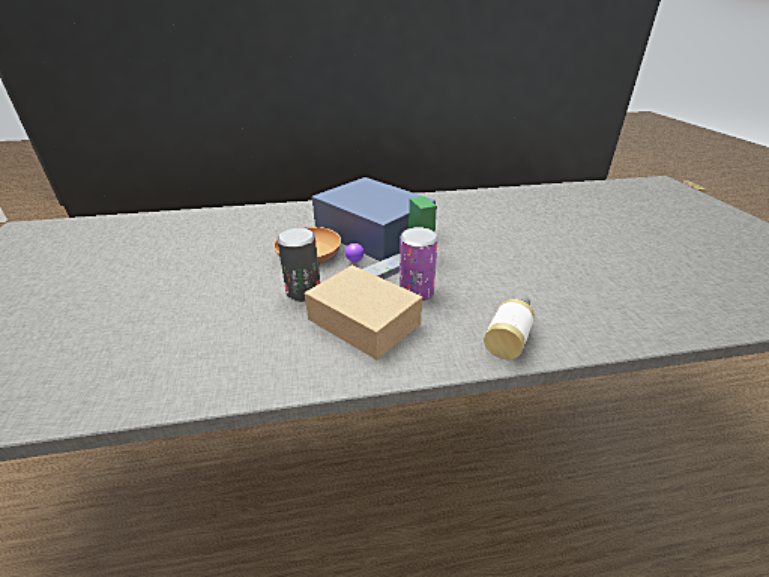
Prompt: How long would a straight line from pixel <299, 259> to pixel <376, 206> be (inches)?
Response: 10.4 in

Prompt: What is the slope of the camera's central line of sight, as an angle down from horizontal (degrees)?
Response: 34 degrees

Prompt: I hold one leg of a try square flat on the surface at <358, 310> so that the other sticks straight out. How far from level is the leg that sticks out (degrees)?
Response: 89 degrees

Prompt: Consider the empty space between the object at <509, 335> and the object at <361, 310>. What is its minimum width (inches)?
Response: 4.4 in

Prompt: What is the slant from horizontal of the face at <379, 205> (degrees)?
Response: 0 degrees

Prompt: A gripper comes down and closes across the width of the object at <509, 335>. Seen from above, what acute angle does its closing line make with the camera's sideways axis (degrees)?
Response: 28 degrees

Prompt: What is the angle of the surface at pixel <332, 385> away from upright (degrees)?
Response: 90 degrees

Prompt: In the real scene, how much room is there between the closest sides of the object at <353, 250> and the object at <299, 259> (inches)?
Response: 3.8 in

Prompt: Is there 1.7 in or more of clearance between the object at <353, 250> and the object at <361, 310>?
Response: Yep

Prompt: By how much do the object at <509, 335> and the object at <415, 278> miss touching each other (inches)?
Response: 5.0 in

